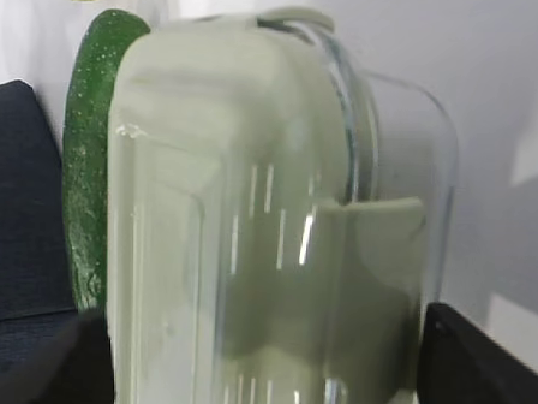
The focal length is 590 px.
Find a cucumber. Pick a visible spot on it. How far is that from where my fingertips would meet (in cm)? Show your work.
Where the fingertips would meet: at (261, 346), depth ≈ 12.1 cm
Cucumber: at (94, 136), depth ≈ 27.4 cm
Ahead = object depth − fingertip depth = 27.4 − 12.1 = 15.3 cm
Right of the fingertips ≈ -7.9 cm
Down from the fingertips ≈ -6.6 cm
Distance = √(ahead² + right² + down²) = √(15.3² + (-7.9)² + (-6.6)²) = 18.4 cm
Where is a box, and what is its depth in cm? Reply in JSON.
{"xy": [239, 196], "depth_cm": 10.7}
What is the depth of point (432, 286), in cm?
15.5
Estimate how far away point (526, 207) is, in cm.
13.3
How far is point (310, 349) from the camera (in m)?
0.10
